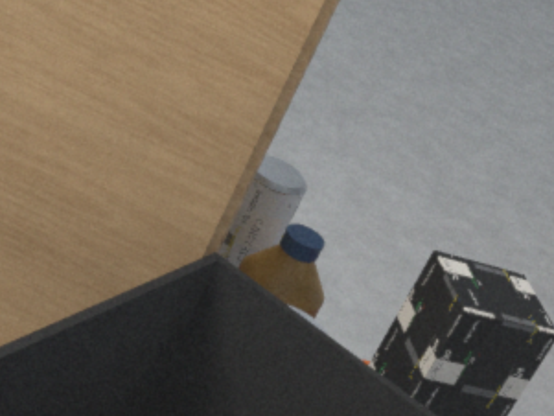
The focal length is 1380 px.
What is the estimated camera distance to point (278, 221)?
3.506 feet

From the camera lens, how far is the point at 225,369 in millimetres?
857

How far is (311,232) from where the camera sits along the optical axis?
1001 millimetres

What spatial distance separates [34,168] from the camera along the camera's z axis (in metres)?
0.89

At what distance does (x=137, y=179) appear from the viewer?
2.877 ft

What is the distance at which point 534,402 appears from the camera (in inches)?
111.66

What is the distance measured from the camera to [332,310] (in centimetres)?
280.7

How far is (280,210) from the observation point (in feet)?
3.49

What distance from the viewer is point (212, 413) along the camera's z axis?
0.87 metres
